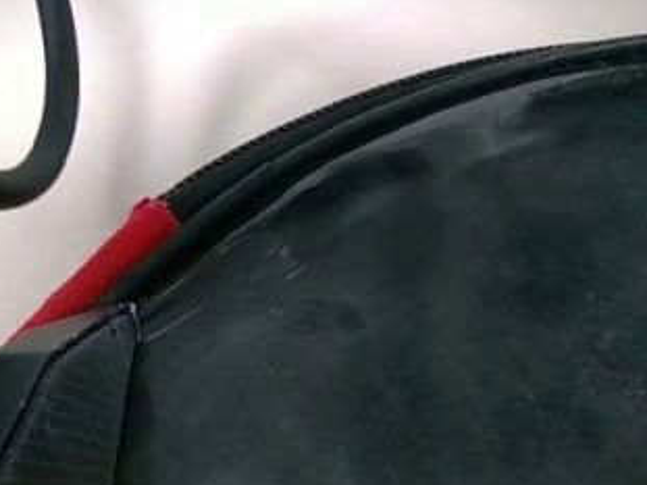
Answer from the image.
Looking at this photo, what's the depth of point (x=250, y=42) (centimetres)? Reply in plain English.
I'd estimate 16.1 cm.
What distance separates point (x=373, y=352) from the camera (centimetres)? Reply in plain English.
10.1 cm.
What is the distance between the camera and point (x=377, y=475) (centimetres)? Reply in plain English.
The depth is 9.3 cm.
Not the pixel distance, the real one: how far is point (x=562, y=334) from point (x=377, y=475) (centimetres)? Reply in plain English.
About 3.1 cm, straight-line.
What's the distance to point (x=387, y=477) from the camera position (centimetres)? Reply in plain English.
9.3 cm from the camera.
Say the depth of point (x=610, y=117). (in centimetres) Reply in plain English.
Depth: 12.4 cm.
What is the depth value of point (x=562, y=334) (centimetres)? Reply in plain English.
10.5 cm from the camera.
